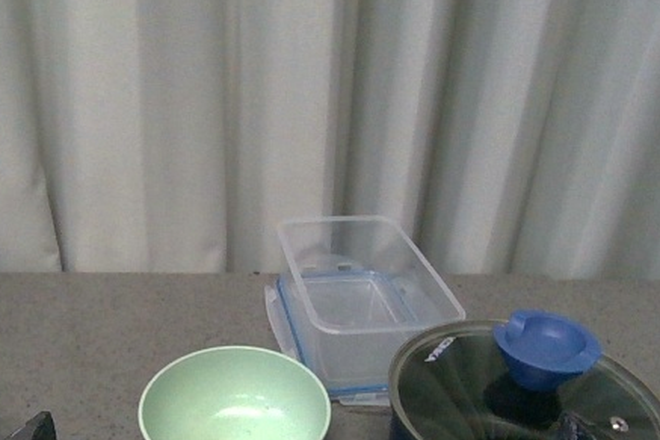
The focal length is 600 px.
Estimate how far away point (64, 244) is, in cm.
70.5
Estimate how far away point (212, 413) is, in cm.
48.2
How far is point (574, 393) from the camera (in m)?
0.39
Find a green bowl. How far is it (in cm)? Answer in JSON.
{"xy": [234, 419], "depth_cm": 48.4}
